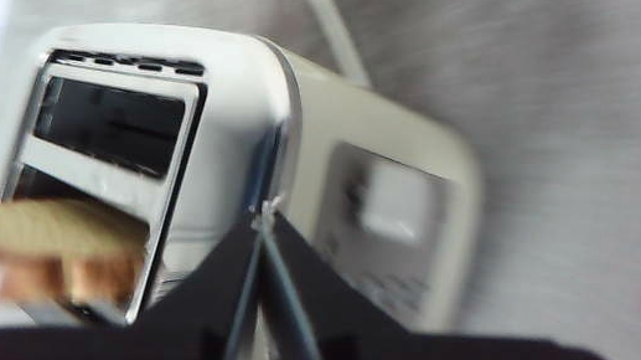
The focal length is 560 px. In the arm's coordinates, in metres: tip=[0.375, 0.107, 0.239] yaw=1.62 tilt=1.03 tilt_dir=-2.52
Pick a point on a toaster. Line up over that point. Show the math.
Toaster: pixel (195, 129)
Spot straight below the gripper: (567, 305)
Offset right in the image ≈ -0.078 m
Offset up in the image ≈ 0.058 m
Image right, in the arm's axes = (cos(yaw), sin(yaw)) = (cos(1.62), sin(1.62)) = (-0.049, 0.999)
Image up, in the arm's axes = (-sin(yaw), cos(yaw)) = (-0.999, -0.049)
Move = offset right · image right + offset up · image up = -0.078 · (-0.049, 0.999) + 0.058 · (-0.999, -0.049) = (-0.054, -0.081) m
Target = tip + move = (0.375, 0.107) + (-0.054, -0.081) = (0.321, 0.026) m
Distance to move = √((-0.054)² + (-0.081)²) = 0.097 m
Lined up already (within 0.02 m)? 0.097 ≥ 0.02, so no
